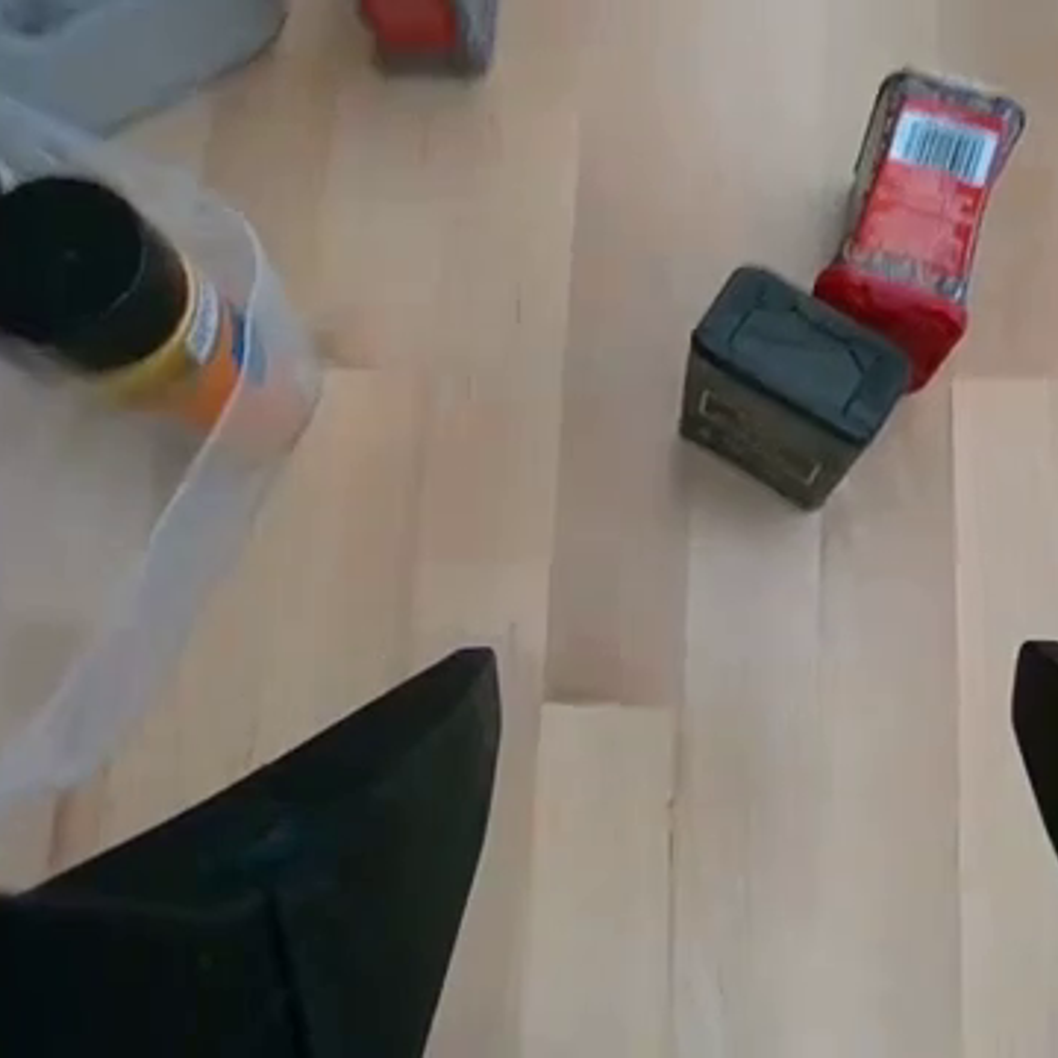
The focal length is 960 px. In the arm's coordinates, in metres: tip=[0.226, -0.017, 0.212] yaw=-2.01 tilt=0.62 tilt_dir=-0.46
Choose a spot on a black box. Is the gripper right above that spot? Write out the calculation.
Black box: at (794, 371)
Where the gripper would land: (685, 748)
Offset right in the picture ≈ 0.027 m
Offset up in the picture ≈ 0.098 m
Picture right, in the arm's axes = (cos(yaw), sin(yaw)) = (cos(-2.01), sin(-2.01)) = (-0.425, -0.905)
Picture up, in the arm's axes = (-sin(yaw), cos(yaw)) = (0.905, -0.425)
Move = offset right × picture right + offset up × picture up = 0.027 × (-0.425, -0.905) + 0.098 × (0.905, -0.425) = (0.077, -0.066) m
Goal = tip + move = (0.226, -0.017) + (0.077, -0.066) = (0.303, -0.083) m
Distance to move = √(0.077² + (-0.066)²) = 0.101 m
Lined up (within 0.02 m)? 0.101 ≥ 0.02, so no
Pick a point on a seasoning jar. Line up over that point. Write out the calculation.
Seasoning jar: at (944, 121)
Where the gripper would land: (685, 748)
Offset right in the picture ≈ 0.078 m
Offset up in the picture ≈ 0.187 m
Picture right, in the arm's axes = (cos(yaw), sin(yaw)) = (cos(-2.01), sin(-2.01)) = (-0.425, -0.905)
Picture up, in the arm's axes = (-sin(yaw), cos(yaw)) = (0.905, -0.425)
Move = offset right × picture right + offset up × picture up = 0.078 × (-0.425, -0.905) + 0.187 × (0.905, -0.425) = (0.136, -0.150) m
Goal = tip + move = (0.226, -0.017) + (0.136, -0.150) = (0.362, -0.167) m
Distance to move = √(0.136² + (-0.150)²) = 0.202 m
Lined up already (within 0.02 m)? 0.202 ≥ 0.02, so no
